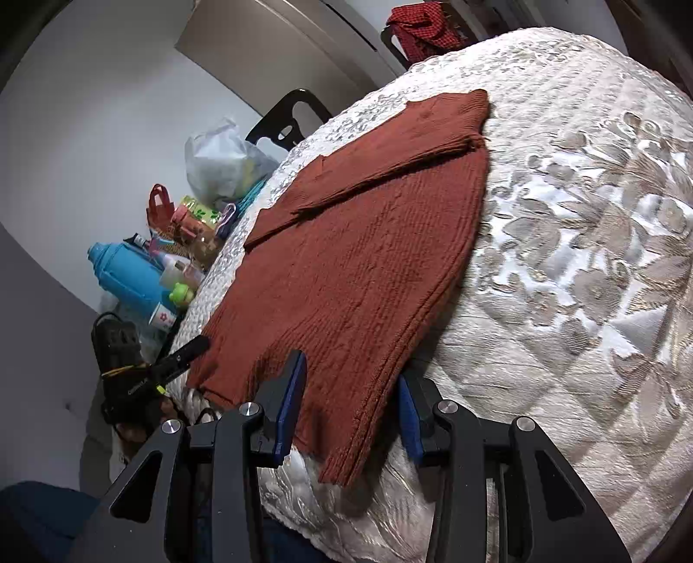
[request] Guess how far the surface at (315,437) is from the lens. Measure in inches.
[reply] 4.9 inches.
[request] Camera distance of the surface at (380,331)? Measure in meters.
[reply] 0.131 meters.
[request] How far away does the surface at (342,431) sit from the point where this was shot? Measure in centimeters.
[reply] 11.1 centimeters.
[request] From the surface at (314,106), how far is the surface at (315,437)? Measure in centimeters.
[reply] 101.4 centimeters.
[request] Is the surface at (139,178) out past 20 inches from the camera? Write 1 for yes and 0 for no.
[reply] 1
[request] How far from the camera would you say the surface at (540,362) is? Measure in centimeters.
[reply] 7.8 centimeters.
